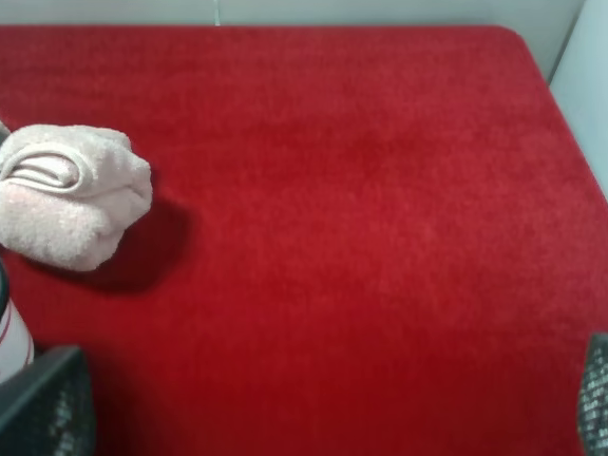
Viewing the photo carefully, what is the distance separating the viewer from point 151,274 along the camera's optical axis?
445 millimetres

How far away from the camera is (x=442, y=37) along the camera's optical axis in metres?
0.649

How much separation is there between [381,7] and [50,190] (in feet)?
1.367

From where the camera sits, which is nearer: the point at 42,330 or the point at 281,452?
the point at 281,452

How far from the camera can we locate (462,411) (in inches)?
15.32

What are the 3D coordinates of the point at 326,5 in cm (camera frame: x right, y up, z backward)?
(2.4, 23.0, -66.0)

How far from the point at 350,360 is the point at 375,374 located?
1.8 cm

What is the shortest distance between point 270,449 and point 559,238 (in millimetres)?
268

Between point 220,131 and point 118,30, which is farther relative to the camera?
point 118,30

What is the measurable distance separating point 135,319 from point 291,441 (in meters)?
0.131

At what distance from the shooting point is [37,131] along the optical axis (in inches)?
16.33

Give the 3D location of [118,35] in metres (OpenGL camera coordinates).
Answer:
(-0.180, 0.187, -0.625)

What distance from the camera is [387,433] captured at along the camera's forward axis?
0.378 metres

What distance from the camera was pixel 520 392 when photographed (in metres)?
0.399

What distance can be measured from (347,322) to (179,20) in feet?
1.286

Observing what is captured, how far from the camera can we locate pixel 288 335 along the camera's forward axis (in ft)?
1.371

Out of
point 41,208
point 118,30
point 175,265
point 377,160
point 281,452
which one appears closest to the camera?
point 281,452

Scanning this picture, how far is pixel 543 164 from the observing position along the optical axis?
1.751 ft

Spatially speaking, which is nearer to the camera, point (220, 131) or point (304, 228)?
point (304, 228)

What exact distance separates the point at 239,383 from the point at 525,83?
400mm

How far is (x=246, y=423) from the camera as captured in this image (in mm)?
379

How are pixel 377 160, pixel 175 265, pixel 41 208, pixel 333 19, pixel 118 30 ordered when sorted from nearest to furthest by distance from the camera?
pixel 41 208, pixel 175 265, pixel 377 160, pixel 118 30, pixel 333 19

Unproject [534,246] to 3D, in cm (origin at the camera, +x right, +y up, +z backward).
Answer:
(17.2, -1.4, -47.5)
